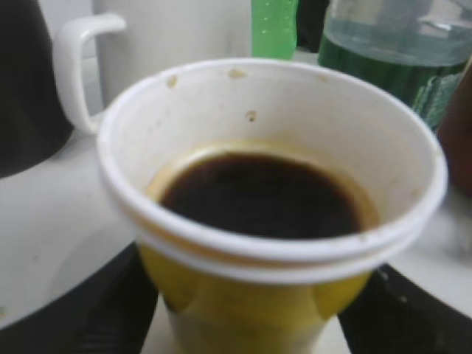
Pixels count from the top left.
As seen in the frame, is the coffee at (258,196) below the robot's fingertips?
no

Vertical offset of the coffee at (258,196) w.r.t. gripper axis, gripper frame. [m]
up 0.031m

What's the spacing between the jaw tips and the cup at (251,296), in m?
roughly 0.057m

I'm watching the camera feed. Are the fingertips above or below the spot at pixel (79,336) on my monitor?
above

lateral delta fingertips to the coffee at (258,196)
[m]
right 0.004m

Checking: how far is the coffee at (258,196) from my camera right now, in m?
roughly 0.102m

